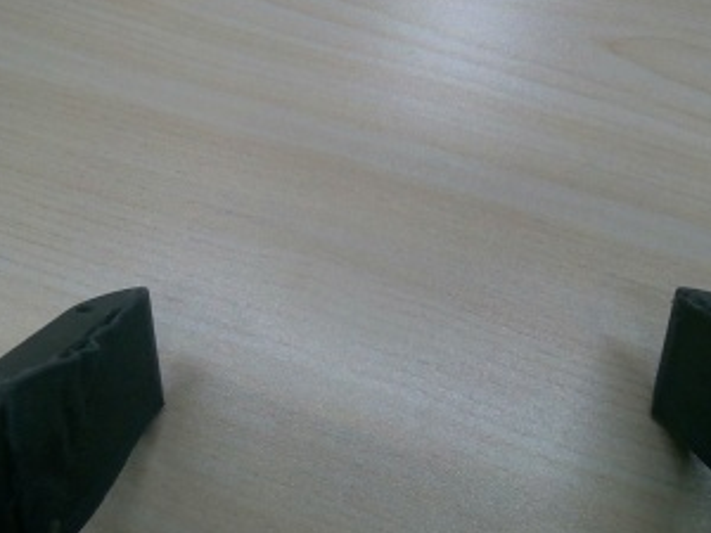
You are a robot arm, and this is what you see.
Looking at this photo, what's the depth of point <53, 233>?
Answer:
Approx. 4.7 inches.
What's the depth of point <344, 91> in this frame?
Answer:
Approx. 5.4 inches.
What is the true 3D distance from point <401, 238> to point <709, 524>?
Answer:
Approx. 3.2 inches.
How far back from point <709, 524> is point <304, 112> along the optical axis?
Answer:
Approx. 1.6 inches.
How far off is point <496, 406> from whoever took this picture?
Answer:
Approx. 4.0 inches.
